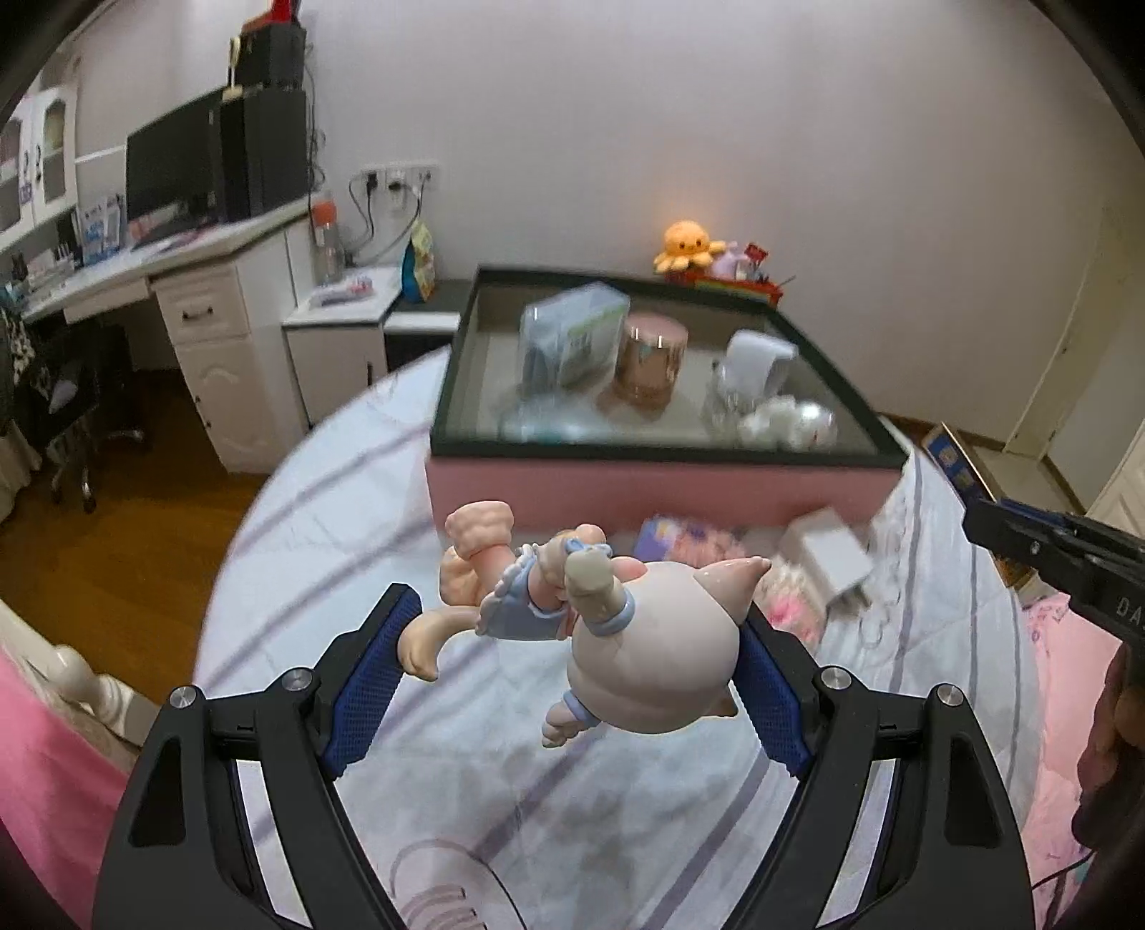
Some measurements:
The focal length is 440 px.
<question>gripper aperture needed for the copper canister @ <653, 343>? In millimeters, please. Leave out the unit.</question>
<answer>44</answer>
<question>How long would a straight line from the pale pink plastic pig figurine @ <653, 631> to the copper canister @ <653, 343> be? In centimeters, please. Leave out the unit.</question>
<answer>23.4</answer>
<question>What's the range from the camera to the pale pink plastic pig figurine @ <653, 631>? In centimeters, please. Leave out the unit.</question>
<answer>7.8</answer>
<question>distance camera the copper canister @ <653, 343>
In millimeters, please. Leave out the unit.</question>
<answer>278</answer>
